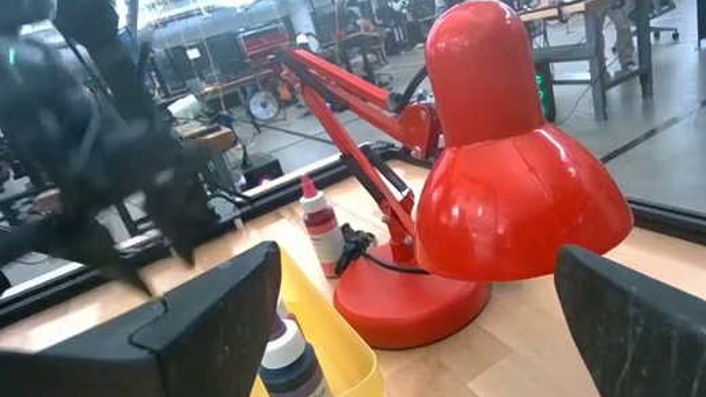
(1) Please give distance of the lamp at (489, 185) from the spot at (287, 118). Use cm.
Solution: approximately 403.1 cm
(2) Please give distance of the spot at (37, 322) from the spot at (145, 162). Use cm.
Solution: approximately 47.9 cm
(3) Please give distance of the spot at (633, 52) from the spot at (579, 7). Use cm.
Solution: approximately 117.8 cm
